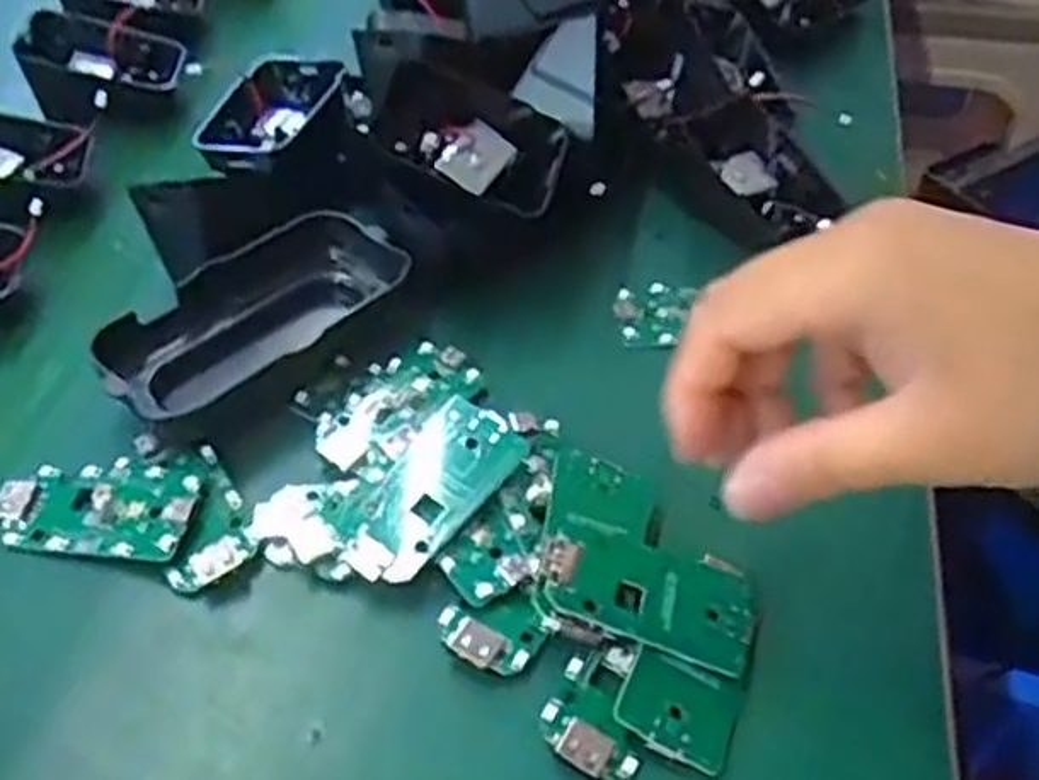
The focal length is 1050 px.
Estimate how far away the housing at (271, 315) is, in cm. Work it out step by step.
Opposite edges: (109, 392), (377, 236)
True size ≈ 11.2 cm
Size in pixels = sqrt((377 - 109)^2 + (392 - 236)^2) = 310 px
Distance from the camera = focal length * true size / size in pixels = 1050 * 11.2 / 310 = 37.9 cm
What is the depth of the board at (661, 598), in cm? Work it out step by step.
Opposite edges: (545, 556), (754, 632)
True size ≈ 6.5 cm
Size in pixels = sqrt((754 - 545)^2 + (632 - 556)^2) = 222 px
Distance from the camera = focal length * true size / size in pixels = 1050 * 6.5 / 222 = 30.7 cm
